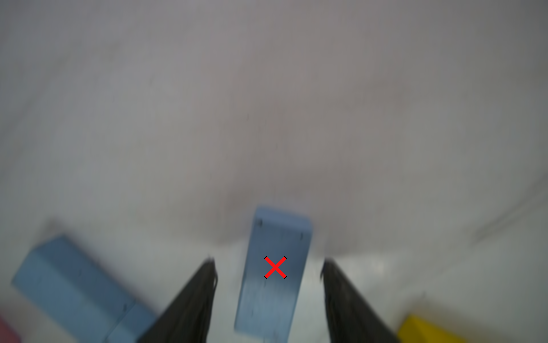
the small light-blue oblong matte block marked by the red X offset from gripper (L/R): right 0.3 centimeters
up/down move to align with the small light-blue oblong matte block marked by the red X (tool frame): up 0.5 centimeters
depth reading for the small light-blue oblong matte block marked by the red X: 9.2 centimeters
